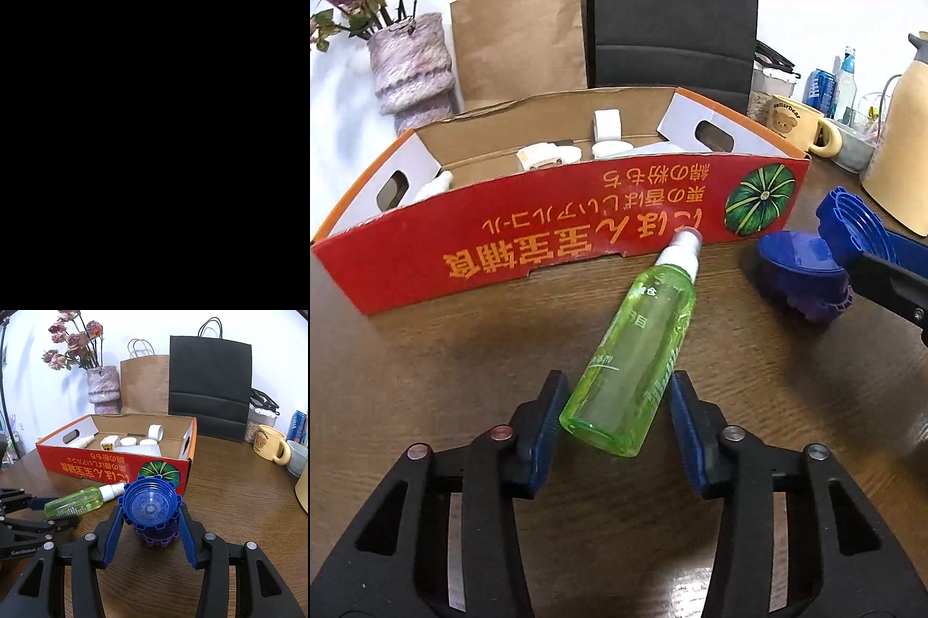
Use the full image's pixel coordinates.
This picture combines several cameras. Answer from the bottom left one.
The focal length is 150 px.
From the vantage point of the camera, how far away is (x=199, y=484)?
241mm

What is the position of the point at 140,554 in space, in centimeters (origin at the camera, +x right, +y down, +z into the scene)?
(-1.5, 10.1, 14.0)

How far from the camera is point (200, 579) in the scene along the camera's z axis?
0.111 metres

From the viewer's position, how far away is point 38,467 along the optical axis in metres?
0.293

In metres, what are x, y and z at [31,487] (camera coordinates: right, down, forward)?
(-0.265, 0.047, 0.228)

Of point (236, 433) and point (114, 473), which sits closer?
point (114, 473)

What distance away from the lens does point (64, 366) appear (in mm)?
405

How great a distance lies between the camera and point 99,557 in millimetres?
58

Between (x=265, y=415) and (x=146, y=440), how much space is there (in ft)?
1.223

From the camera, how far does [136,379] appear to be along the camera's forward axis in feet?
1.546

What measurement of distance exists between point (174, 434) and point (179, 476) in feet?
0.741

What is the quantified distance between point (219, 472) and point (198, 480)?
0.058 meters

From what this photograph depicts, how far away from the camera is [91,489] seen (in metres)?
0.193

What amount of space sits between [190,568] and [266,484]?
0.766 feet

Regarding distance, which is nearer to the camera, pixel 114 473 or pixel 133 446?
pixel 114 473

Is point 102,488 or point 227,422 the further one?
point 227,422

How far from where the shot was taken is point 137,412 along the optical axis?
0.521 metres
